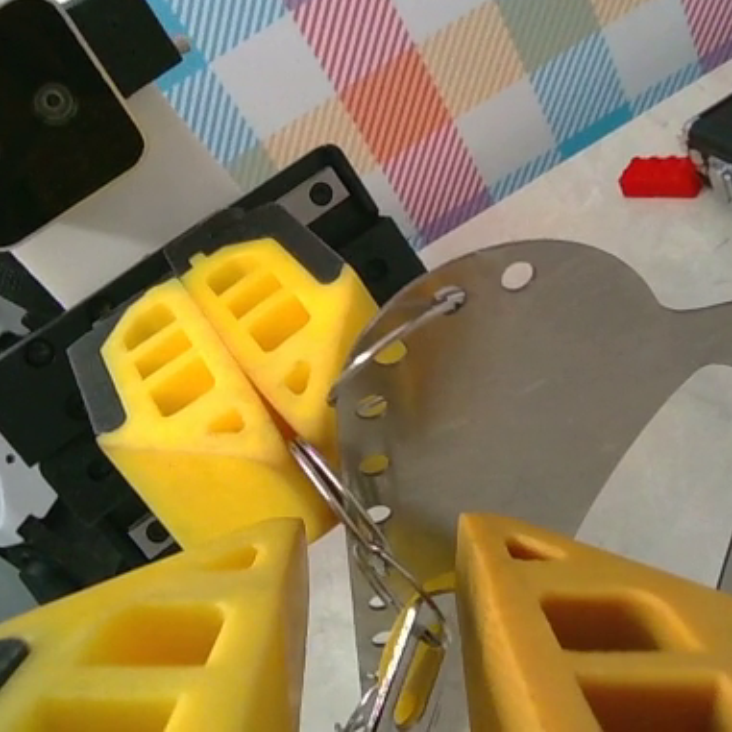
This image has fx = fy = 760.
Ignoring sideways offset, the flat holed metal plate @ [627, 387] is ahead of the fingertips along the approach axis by 21 mm.
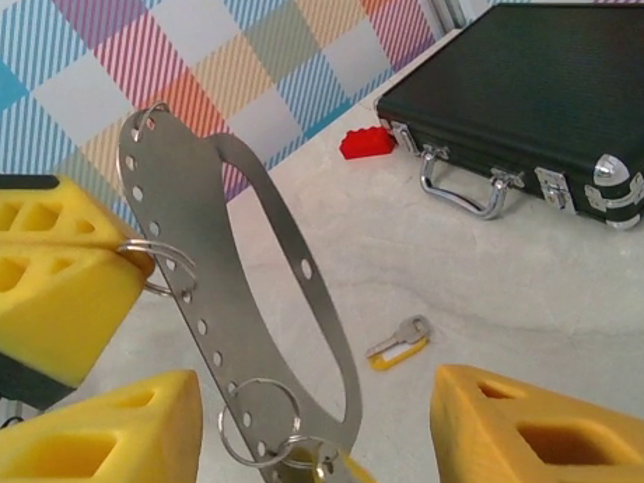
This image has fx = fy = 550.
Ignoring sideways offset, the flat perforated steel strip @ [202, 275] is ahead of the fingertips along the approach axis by 58 mm.
